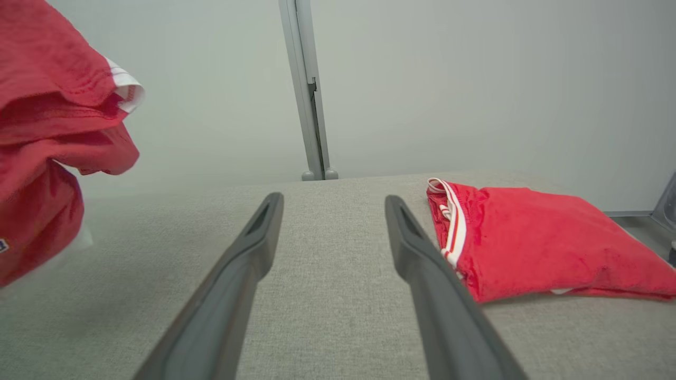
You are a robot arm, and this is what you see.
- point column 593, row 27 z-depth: 20.5 inches
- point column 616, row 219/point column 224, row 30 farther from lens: point column 616, row 219
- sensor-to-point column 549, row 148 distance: 26.0 inches
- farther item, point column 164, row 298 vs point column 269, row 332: point column 164, row 298
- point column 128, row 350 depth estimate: 8.5 inches
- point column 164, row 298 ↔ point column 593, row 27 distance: 35.5 inches
